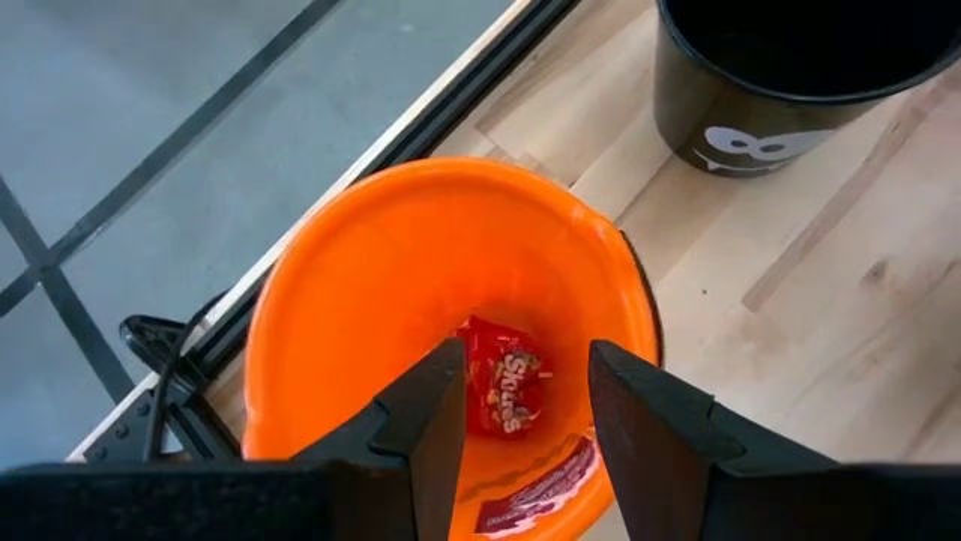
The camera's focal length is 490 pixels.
lens-to-orange bucket near x=436, y=257 distance: 10.8 inches.
the orange bucket near x=436, y=257 left or right of hand: Left.
